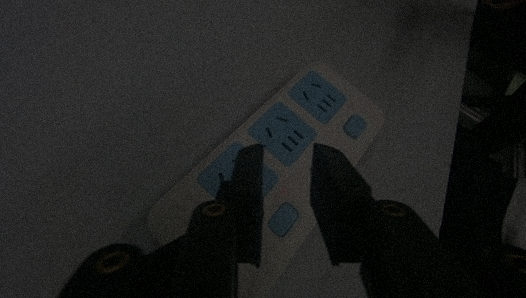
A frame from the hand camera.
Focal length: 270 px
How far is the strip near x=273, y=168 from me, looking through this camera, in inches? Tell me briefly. I'd estimate 6.2in.
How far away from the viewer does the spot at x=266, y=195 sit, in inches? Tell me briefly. The camera is 6.0in from the spot at x=266, y=195.
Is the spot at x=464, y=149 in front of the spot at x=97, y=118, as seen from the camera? No
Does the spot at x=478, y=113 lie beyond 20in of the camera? Yes
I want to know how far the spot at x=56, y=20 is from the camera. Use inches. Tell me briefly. Looks like 7.9in.
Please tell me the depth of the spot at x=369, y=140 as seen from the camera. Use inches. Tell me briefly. Maybe 7.3in.
